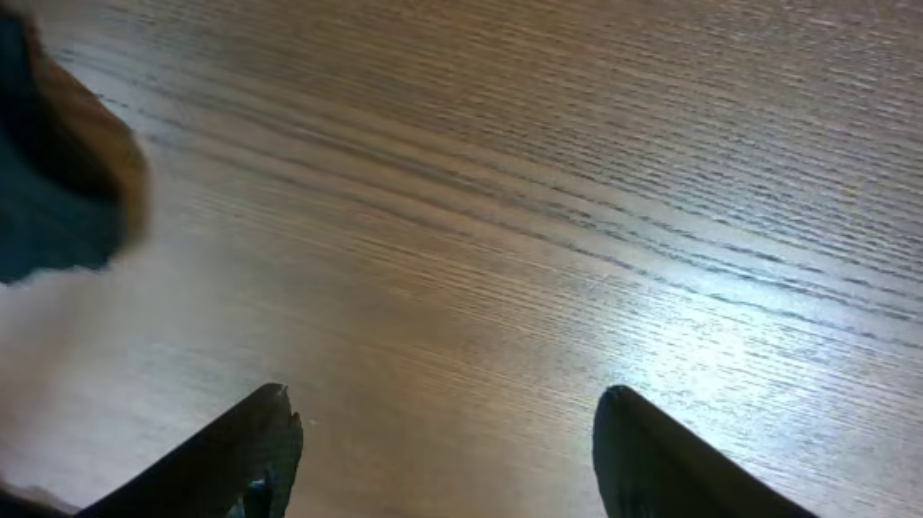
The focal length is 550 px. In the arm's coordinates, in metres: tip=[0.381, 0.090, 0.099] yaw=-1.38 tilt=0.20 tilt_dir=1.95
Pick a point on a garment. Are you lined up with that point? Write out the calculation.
Garment: at (15, 191)
Going straight down, the gripper lands at: (506, 177)
Offset right in the picture ~ -0.212 m
Offset up in the picture ~ -0.023 m
Picture right, in the arm's axes = (cos(yaw), sin(yaw)) = (cos(-1.38), sin(-1.38)) = (0.190, -0.982)
Picture up, in the arm's axes = (-sin(yaw), cos(yaw)) = (0.982, 0.190)
Move = offset right * picture right + offset up * picture up = -0.212 * (0.190, -0.982) + (-0.023) * (0.982, 0.190) = (-0.063, 0.204) m
Goal = tip + move = (0.381, 0.090) + (-0.063, 0.204) = (0.318, 0.294) m
Length of the move = sqrt((-0.063)**2 + 0.204**2) = 0.214 m
Lined up (within 0.02 m)? 0.214 >= 0.02, so no
